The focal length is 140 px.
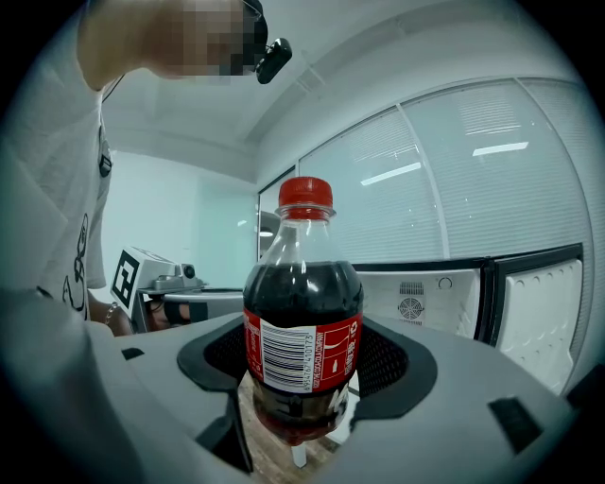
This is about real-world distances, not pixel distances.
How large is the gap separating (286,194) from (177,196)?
6.884 ft

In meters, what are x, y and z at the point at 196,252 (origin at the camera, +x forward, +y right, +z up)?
(1.474, -1.279, -0.137)

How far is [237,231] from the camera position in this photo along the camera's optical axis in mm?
1841

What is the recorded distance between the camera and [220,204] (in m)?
1.731

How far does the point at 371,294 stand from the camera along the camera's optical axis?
21.77 inches

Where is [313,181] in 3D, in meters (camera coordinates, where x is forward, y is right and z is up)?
(0.079, 0.006, 0.034)

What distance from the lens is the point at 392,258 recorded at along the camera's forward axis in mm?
773

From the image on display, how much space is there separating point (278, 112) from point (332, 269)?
2624mm

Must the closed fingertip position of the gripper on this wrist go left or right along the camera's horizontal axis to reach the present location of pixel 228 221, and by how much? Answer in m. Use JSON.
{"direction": "left", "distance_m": 0.994}

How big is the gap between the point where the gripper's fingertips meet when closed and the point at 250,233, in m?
2.000

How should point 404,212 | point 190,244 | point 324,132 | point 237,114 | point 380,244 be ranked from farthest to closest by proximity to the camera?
point 237,114 → point 190,244 → point 324,132 → point 380,244 → point 404,212

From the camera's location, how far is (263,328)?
2.40 inches

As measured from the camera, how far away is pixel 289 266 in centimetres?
6.9

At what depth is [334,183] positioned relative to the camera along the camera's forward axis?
112.3 cm

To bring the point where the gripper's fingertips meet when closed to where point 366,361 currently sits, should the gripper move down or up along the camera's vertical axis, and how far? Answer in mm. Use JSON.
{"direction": "down", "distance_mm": 21}

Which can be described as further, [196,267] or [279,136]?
[279,136]

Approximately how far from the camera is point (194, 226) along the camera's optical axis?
4.900 ft

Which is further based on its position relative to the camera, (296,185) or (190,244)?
(190,244)

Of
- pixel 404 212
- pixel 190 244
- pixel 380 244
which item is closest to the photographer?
pixel 404 212

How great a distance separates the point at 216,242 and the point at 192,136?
1.686m

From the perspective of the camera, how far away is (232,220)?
1.806 m

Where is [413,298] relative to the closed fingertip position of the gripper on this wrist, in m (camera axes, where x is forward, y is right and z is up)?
(0.323, 0.413, -0.157)

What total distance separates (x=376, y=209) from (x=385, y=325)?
94.4 centimetres

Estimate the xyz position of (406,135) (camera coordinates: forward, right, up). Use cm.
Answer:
(70.3, 68.9, 71.0)

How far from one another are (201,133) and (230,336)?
2.764 m

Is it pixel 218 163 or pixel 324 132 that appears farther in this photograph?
pixel 218 163

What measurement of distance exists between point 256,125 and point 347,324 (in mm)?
2745
